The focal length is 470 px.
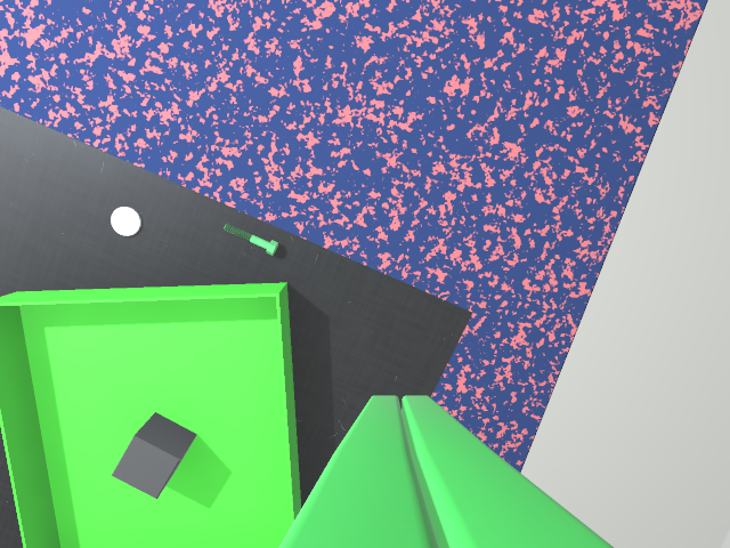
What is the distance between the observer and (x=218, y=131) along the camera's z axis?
0.342 meters

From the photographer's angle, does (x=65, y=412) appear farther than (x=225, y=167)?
Yes

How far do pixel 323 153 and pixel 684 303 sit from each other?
133.6 cm

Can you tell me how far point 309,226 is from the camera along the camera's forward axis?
13.97 inches

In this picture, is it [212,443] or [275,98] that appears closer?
[275,98]

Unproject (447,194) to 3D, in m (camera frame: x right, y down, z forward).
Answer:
(0.062, -0.060, 0.352)

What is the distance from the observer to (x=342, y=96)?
338mm

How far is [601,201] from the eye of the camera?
35.4 cm

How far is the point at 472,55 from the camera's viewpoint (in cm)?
33.4

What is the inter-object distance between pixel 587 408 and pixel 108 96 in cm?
140.9

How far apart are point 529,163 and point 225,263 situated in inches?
9.55

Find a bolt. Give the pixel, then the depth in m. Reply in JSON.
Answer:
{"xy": [252, 239], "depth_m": 0.348}

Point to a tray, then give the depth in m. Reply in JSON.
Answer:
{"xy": [135, 375], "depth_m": 0.371}

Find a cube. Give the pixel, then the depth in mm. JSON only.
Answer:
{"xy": [154, 454], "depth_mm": 342}

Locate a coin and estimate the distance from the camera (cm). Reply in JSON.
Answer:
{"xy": [126, 220], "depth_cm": 35.0}

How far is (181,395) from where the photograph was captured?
0.375 metres

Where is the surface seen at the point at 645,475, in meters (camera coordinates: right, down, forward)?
(0.837, 0.601, 1.392)

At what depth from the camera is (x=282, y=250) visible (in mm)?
358

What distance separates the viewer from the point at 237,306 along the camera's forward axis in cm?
36.2

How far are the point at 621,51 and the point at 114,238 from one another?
0.398 m
